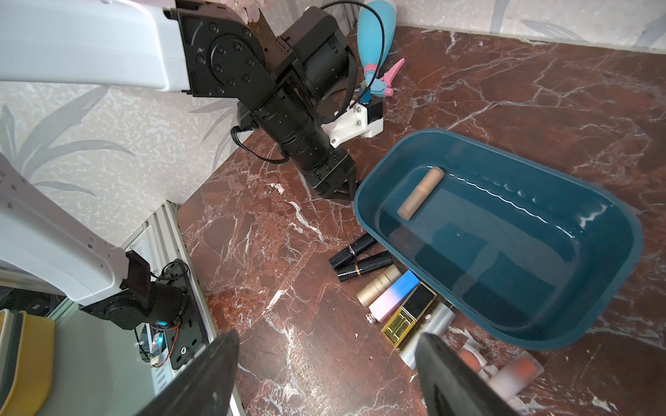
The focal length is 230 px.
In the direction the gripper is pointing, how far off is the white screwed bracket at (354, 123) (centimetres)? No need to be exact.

29 cm.

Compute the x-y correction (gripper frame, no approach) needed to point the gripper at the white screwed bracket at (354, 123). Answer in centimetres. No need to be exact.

Right 4 cm, then up 4 cm.

